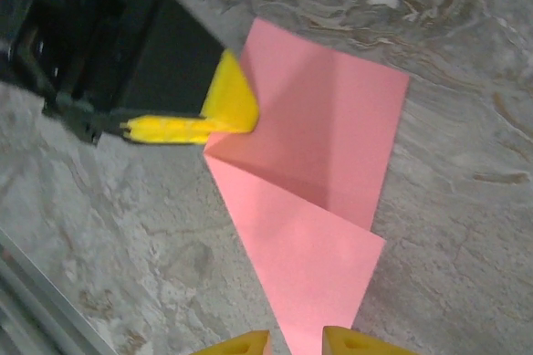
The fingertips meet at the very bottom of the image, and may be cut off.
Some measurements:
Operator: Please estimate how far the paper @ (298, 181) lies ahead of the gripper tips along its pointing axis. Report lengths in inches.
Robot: 4.7 in forward.
